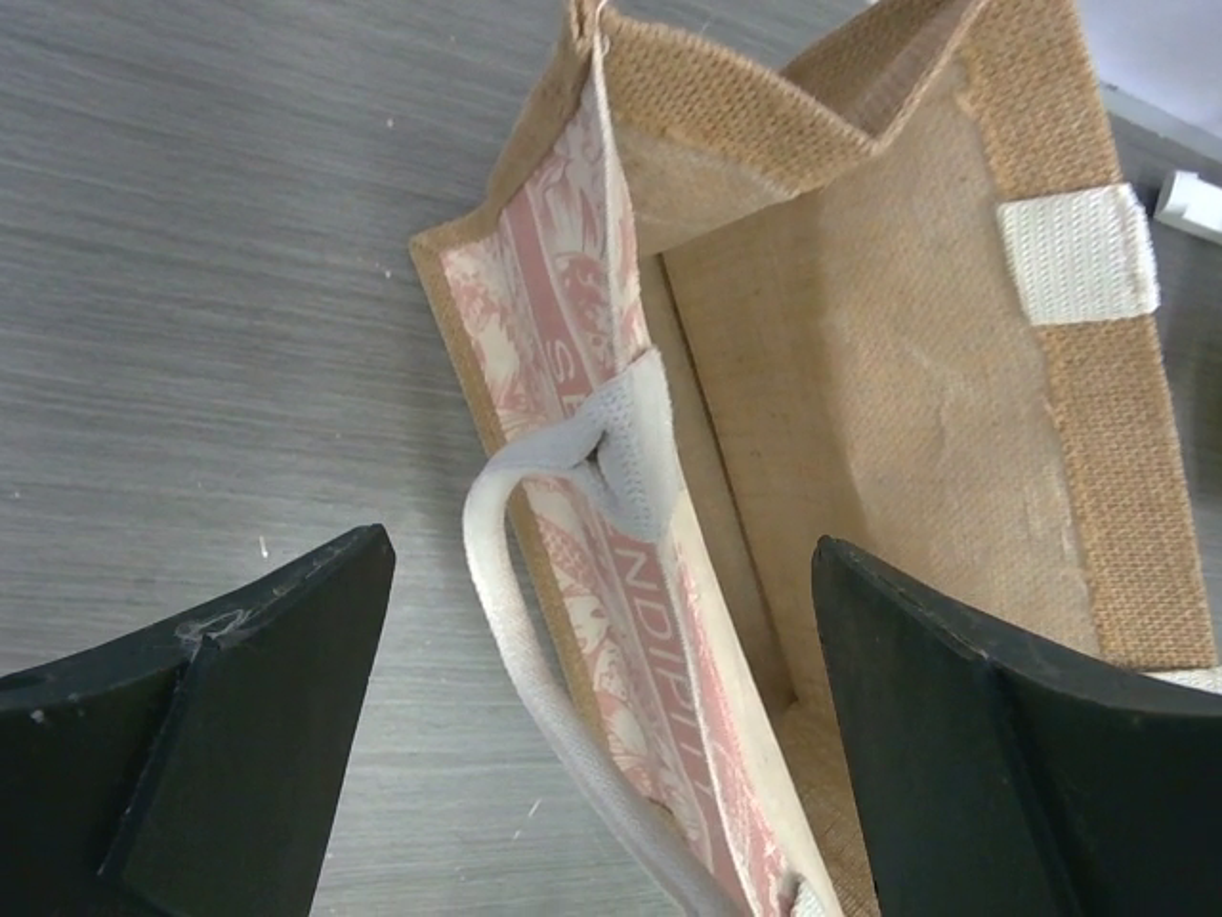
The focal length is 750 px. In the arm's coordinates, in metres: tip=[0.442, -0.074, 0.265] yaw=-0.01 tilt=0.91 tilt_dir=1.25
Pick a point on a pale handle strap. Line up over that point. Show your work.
Pale handle strap: pixel (596, 449)
Spot straight below the gripper: (427, 478)
Gap right in the picture ≈ 0.008 m
Gap up in the picture ≈ 0.019 m
Picture right, in the arm's axes = (cos(yaw), sin(yaw)) = (cos(-0.01), sin(-0.01)) = (1.000, -0.010)
Picture up, in the arm's axes = (-sin(yaw), cos(yaw)) = (0.010, 1.000)
Move = gap right × picture right + gap up × picture up = 0.008 × (1.000, -0.010) + 0.019 × (0.010, 1.000) = (0.008, 0.019) m
Goal = tip + move = (0.442, -0.074) + (0.008, 0.019) = (0.450, -0.055) m
Length of the move = √(0.008² + 0.019²) = 0.021 m
Already lined up (within 0.02 m)? 0.021 ≥ 0.02, so no
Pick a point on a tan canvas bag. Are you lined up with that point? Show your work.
Tan canvas bag: pixel (871, 249)
Spot straight below the gripper: (427, 478)
Gap right in the picture ≈ 0.123 m
Gap up in the picture ≈ 0.087 m
Picture right, in the arm's axes = (cos(yaw), sin(yaw)) = (cos(-0.01), sin(-0.01)) = (1.000, -0.010)
Picture up, in the arm's axes = (-sin(yaw), cos(yaw)) = (0.010, 1.000)
Move = gap right × picture right + gap up × picture up = 0.123 × (1.000, -0.010) + 0.087 × (0.010, 1.000) = (0.124, 0.086) m
Goal = tip + move = (0.442, -0.074) + (0.124, 0.086) = (0.566, 0.012) m
Length of the move = √(0.124² + 0.086²) = 0.151 m
Lined up (within 0.02 m)? 0.151 ≥ 0.02, so no
